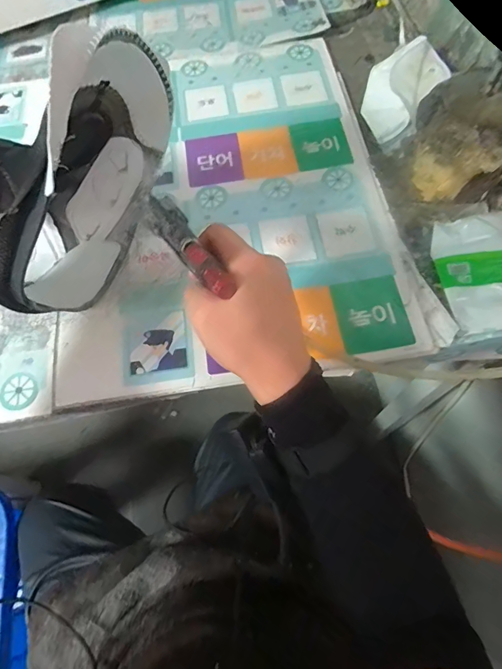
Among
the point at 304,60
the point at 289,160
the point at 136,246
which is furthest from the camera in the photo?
the point at 304,60

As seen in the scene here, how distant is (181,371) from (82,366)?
0.350 feet

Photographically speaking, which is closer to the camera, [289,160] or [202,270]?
[202,270]

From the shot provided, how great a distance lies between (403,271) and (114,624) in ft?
1.79

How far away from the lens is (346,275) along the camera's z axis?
46.5cm

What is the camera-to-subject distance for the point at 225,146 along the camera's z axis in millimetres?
561

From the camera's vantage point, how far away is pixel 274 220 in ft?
1.65

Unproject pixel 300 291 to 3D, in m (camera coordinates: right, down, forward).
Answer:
(0.055, -0.047, 0.454)

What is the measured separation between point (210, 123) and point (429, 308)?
1.285 feet

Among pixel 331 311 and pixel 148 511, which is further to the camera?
pixel 148 511

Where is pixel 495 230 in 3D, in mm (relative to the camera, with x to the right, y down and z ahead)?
(282, -120, 473)

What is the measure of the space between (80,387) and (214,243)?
0.735 feet

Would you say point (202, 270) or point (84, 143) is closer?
point (202, 270)

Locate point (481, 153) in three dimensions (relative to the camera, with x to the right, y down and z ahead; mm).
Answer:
(228, -179, 405)

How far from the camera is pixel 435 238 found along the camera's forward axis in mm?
473

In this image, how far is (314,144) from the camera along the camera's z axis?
554 millimetres

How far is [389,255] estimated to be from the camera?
47.2 centimetres

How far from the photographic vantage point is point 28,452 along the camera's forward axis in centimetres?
112.9

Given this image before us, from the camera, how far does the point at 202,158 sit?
1.808 ft

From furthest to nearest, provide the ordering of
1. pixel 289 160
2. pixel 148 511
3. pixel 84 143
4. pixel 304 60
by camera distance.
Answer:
pixel 148 511
pixel 304 60
pixel 289 160
pixel 84 143

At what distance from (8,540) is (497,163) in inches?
35.81

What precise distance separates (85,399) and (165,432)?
2.652ft

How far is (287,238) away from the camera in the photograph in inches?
19.34
